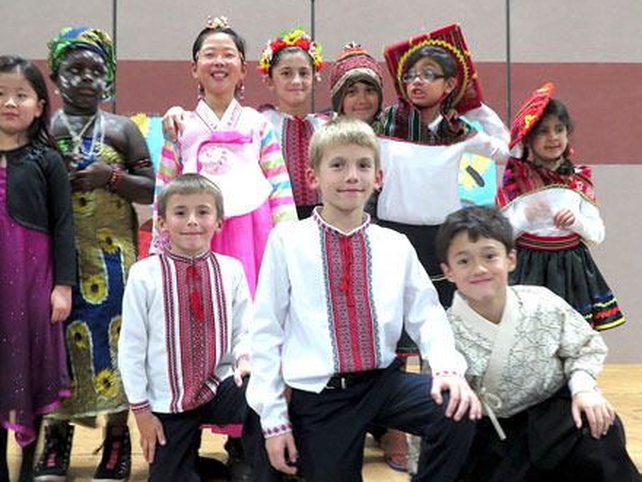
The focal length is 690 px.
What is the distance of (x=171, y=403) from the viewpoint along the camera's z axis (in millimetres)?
1962

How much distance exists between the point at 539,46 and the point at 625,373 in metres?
2.30

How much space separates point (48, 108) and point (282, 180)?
2.57 feet

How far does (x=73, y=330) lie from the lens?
223 cm

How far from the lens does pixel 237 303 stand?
2.07 metres

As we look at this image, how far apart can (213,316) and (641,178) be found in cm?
386

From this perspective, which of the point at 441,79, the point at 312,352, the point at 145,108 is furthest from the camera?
the point at 145,108

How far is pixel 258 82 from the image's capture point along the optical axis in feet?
15.6

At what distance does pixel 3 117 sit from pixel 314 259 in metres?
1.03

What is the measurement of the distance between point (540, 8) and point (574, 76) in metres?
0.54

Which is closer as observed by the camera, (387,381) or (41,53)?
(387,381)

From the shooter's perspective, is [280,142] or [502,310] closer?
[502,310]

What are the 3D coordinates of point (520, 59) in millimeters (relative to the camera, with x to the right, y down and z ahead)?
(1399, -1275, 4830)

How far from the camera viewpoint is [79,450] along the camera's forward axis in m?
2.67

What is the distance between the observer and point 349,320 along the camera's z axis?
68.6 inches

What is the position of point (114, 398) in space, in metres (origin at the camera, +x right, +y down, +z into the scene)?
(-0.67, 0.51, 2.23)

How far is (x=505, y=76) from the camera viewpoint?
4824 mm

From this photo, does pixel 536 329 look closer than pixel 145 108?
Yes

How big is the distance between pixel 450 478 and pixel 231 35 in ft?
5.37

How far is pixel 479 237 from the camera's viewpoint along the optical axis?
178 cm

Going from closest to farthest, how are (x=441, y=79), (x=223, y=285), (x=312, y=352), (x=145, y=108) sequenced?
(x=312, y=352) → (x=223, y=285) → (x=441, y=79) → (x=145, y=108)

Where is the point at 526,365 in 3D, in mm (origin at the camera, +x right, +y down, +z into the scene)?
(540, 329, 1806)

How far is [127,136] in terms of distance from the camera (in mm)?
2361
